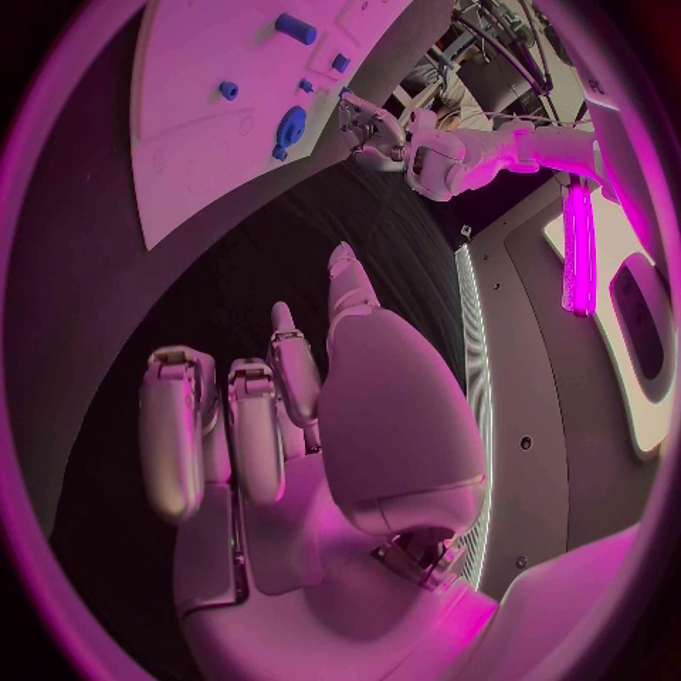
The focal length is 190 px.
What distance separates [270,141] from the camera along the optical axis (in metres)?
0.220

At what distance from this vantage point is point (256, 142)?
197mm

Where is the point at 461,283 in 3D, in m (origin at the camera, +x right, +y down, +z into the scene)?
(1.672, -0.609, 2.151)

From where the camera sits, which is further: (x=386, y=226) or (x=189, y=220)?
(x=386, y=226)

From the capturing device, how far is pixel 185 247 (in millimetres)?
213

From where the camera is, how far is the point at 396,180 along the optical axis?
1.889 metres

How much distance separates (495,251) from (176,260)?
297.3cm

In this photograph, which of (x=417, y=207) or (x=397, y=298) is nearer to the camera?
(x=397, y=298)

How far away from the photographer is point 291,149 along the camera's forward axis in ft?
0.951

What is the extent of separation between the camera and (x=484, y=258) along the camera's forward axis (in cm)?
200.9

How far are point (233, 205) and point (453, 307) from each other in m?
1.983

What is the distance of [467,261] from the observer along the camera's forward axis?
2.301 metres

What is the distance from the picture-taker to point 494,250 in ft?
6.210

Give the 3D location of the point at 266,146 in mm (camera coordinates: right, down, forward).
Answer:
(-105, -236, 222)

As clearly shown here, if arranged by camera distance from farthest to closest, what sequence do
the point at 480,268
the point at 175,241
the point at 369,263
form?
1. the point at 480,268
2. the point at 369,263
3. the point at 175,241

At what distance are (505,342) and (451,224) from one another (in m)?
1.916

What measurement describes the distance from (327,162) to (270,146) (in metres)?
0.374
